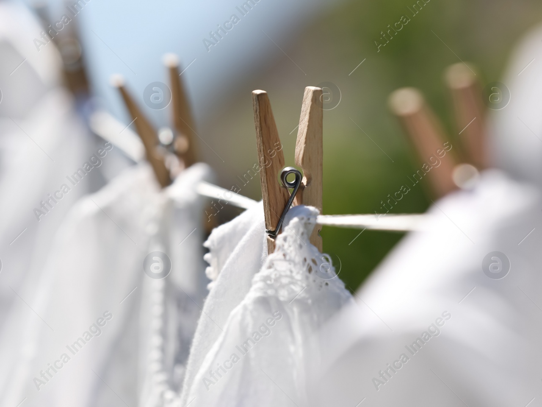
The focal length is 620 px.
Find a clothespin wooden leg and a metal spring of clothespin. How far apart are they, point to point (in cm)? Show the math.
Clothespin wooden leg: at (269, 163), depth ≈ 23.1 cm
Metal spring of clothespin: at (291, 196), depth ≈ 23.6 cm
Difference across the image ≈ 1.5 cm
Depth difference = 23.6 − 23.1 = 0.5 cm
Total distance = √(difference across the image² + depth difference²) = √(1.5² + 0.5²) = 1.6 cm
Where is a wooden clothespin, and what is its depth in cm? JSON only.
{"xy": [277, 159], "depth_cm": 23.3}
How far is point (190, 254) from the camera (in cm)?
31.2
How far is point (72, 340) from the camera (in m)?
0.349
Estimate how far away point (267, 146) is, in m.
0.229
